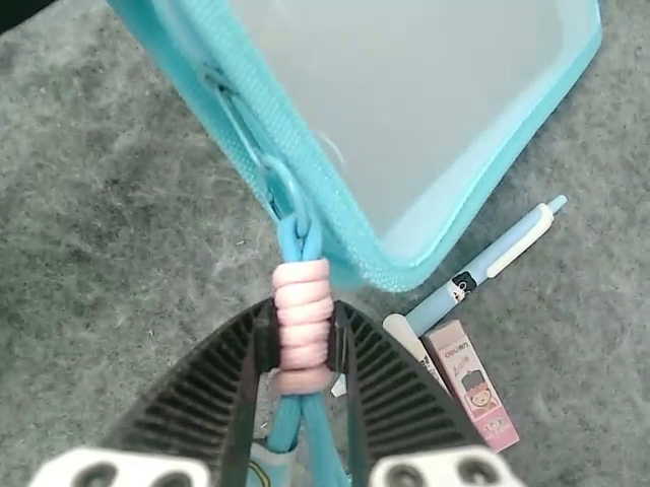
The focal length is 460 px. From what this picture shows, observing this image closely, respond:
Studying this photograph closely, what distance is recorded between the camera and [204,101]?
12.2 cm

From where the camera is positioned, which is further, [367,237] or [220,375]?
[367,237]

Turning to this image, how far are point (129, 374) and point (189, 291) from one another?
4.1 centimetres

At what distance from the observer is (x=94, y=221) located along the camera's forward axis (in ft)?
0.64

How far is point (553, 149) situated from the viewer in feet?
0.77

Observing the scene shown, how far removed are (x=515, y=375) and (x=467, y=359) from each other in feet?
0.12

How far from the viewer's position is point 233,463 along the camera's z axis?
3.26 inches

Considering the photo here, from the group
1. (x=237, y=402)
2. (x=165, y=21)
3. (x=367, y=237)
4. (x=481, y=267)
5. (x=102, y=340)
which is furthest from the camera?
(x=481, y=267)

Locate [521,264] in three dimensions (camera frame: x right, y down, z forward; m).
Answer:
(0.091, 0.010, 0.224)

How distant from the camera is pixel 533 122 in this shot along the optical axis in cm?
20.9

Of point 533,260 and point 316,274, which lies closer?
point 316,274

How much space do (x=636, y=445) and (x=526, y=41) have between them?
204 mm

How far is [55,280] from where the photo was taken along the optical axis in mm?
189

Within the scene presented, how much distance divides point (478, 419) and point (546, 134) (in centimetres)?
14.4

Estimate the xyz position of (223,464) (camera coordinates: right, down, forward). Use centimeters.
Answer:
(-1.9, 3.7, 7.7)

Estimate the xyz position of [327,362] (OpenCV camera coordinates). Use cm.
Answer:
(-0.2, 3.2, 12.2)

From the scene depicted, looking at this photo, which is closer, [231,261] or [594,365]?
[231,261]

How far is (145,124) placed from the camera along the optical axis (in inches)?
7.89

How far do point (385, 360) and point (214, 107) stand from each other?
78mm

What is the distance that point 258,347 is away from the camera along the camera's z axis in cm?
11.2

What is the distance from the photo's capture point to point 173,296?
195 millimetres

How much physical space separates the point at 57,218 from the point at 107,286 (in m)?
0.04

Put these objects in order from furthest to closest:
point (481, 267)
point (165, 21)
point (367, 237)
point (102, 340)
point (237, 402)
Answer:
point (481, 267) → point (102, 340) → point (367, 237) → point (165, 21) → point (237, 402)
